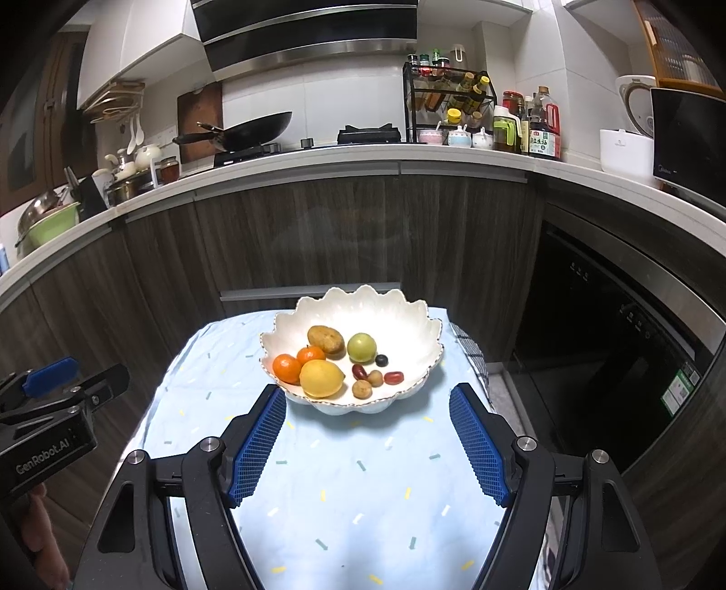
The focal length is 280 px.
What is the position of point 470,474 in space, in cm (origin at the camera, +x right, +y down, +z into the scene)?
(12.1, 18.9, 27.2)

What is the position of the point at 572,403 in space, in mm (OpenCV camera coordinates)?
(511, 226, 534)

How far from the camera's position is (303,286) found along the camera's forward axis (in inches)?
31.80

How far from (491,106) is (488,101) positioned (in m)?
0.025

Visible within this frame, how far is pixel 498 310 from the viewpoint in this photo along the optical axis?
0.839 metres

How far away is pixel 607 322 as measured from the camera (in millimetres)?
410

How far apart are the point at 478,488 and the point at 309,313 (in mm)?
400

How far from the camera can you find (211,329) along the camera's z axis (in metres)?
0.551

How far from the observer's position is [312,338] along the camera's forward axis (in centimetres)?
46.5

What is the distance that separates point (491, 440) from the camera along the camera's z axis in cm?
7.5

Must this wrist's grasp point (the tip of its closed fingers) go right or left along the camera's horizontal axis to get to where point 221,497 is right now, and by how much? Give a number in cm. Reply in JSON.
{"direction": "left", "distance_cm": 4.0}

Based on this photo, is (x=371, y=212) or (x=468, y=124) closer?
(x=371, y=212)

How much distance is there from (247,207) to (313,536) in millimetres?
740

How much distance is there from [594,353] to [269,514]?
0.658 m

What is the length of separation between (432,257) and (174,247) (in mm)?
799

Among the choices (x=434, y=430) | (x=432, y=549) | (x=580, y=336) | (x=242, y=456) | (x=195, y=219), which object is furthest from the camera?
(x=195, y=219)

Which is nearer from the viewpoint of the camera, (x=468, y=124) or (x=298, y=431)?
(x=298, y=431)

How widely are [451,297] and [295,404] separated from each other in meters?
0.586

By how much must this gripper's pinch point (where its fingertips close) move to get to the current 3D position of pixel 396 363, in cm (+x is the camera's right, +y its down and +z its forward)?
(4.6, 4.5, 31.5)

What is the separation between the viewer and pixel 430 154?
1.894 ft

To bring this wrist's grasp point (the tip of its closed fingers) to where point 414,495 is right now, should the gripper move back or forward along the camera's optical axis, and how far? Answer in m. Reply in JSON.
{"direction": "forward", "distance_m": 0.133}

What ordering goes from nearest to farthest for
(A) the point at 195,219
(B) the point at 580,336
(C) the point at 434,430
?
(C) the point at 434,430 < (B) the point at 580,336 < (A) the point at 195,219

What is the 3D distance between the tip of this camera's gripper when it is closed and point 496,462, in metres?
0.072

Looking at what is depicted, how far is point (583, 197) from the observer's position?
1.416 feet

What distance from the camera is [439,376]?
414mm

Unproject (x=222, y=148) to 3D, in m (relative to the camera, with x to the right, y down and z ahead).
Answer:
(-0.520, -0.592, 0.783)

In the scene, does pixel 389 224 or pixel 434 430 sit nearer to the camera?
pixel 434 430
